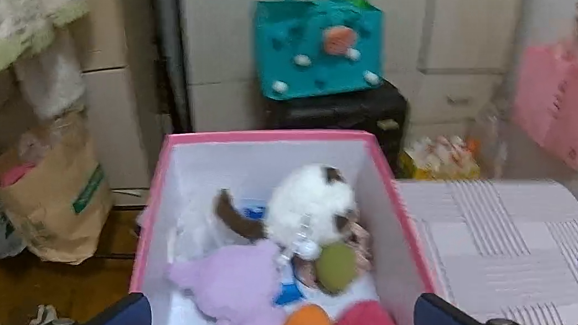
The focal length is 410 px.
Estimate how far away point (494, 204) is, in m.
0.50
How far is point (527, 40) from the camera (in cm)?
108.0
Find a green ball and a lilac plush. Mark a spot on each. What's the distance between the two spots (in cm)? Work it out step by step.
Green ball: at (336, 264), depth ~ 37.5 cm
Lilac plush: at (235, 284), depth ~ 33.6 cm
Gap in the image plane ~ 9.0 cm
Depth gap = 37.5 - 33.6 = 3.9 cm
Straight-line distance = sqrt(gap in the image plane**2 + depth gap**2) = sqrt(9.0**2 + 3.9**2) = 9.8 cm
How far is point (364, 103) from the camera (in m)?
0.97
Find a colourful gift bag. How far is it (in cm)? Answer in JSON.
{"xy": [315, 47], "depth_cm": 88.0}
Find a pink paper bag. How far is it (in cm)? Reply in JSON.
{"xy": [561, 87], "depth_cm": 89.5}
